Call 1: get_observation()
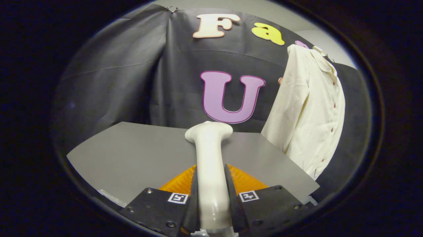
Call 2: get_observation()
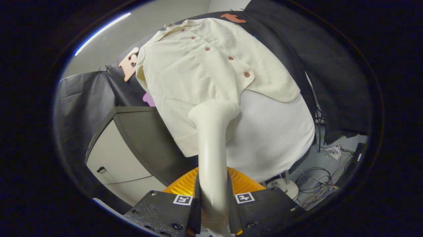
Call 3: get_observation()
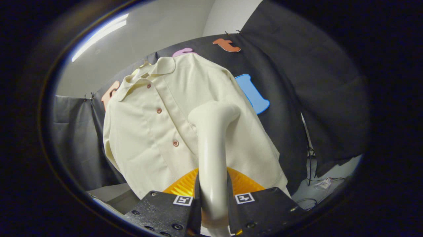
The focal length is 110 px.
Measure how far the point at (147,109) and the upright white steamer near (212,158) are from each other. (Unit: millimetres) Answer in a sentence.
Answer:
They're about 218 mm apart.
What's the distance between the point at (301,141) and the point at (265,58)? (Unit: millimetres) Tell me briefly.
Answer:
Close to 771 mm.
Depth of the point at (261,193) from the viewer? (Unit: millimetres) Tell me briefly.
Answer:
Depth: 64 mm.
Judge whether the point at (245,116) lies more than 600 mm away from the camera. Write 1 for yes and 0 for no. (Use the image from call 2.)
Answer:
0
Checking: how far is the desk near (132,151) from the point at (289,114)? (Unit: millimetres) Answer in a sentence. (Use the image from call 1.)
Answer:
My estimate is 373 mm.
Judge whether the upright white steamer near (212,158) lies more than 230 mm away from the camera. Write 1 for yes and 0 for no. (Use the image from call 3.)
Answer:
0
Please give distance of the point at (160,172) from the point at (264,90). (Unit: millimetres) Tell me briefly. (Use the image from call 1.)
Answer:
Estimated: 602 mm.
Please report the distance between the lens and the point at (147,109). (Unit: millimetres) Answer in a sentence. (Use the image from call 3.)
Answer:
It's 234 mm away.
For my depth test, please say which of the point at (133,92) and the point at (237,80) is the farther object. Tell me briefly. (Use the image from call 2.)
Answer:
Probably the point at (133,92).
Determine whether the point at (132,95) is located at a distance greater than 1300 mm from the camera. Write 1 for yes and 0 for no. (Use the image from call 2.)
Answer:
0
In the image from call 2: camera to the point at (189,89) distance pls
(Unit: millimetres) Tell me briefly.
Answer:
About 267 mm from the camera.
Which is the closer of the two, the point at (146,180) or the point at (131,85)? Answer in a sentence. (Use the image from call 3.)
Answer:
The closer one is the point at (146,180).
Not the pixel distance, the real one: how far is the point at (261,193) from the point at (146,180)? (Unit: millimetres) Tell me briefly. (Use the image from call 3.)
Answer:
Looks like 256 mm.
